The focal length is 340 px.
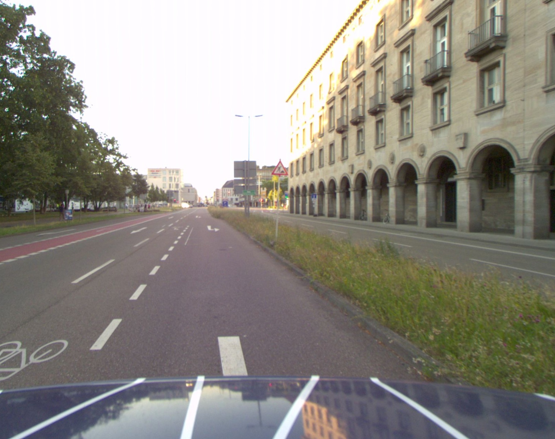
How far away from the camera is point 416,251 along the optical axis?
46.4ft

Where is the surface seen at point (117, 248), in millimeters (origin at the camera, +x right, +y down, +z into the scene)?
(-6309, 1156, 12137)

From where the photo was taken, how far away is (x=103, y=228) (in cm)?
2246

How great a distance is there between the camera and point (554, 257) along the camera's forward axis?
46.6 feet

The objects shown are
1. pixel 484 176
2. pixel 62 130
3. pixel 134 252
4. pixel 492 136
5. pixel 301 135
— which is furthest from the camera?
pixel 301 135

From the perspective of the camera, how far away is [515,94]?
18.8 metres

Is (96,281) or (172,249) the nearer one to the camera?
(96,281)

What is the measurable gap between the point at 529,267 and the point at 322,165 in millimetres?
33794

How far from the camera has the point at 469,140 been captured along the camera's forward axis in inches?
847

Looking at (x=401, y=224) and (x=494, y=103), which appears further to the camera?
(x=401, y=224)

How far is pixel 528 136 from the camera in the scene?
18.1 meters

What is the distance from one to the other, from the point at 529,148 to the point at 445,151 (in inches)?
214

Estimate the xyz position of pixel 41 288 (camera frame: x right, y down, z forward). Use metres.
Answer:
(-4.96, 1.46, 6.21)

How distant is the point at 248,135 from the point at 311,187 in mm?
23776

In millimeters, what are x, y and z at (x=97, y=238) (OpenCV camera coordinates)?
(-9103, 1017, 15425)

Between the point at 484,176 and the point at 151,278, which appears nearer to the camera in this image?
the point at 151,278

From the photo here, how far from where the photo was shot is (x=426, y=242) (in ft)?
59.0

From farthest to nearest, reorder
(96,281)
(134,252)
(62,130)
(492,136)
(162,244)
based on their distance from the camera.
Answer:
(62,130) > (492,136) > (162,244) > (134,252) > (96,281)

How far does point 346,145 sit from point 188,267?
32385 millimetres

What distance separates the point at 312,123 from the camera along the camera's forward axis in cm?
4891

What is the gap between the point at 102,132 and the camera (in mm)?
55999

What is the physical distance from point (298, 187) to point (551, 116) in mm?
40193

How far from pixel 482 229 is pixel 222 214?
2066 centimetres
